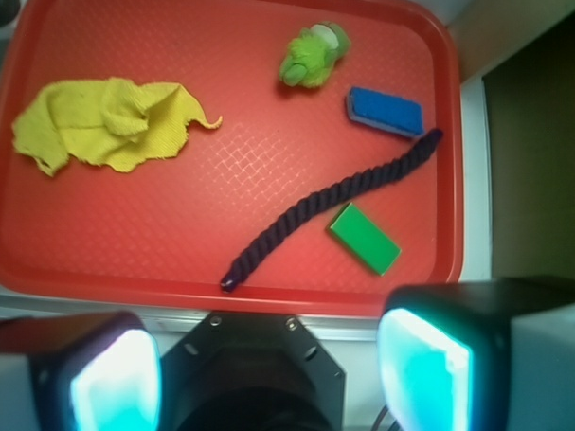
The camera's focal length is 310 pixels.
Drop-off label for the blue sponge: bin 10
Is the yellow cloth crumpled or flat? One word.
Crumpled
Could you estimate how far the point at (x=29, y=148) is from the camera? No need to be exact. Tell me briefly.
Somewhere near 0.23 m.
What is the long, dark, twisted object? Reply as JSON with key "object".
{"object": "rope"}
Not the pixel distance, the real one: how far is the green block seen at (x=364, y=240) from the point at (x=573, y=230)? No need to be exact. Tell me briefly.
About 0.17 m apart.
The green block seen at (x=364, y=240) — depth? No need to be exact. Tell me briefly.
Looks like 0.27 m.
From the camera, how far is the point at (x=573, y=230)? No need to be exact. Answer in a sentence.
The depth is 0.23 m.
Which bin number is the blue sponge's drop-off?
The blue sponge's drop-off is bin 10.
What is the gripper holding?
The gripper isn't holding anything.
